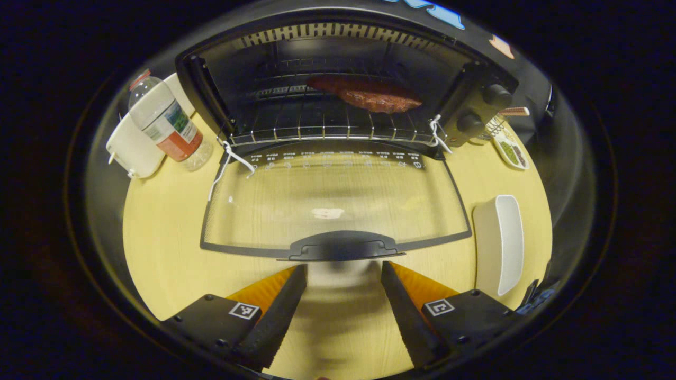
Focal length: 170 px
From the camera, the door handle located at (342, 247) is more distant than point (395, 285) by 44 millimetres.
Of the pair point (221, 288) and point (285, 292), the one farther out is point (221, 288).
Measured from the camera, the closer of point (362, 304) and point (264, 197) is point (362, 304).
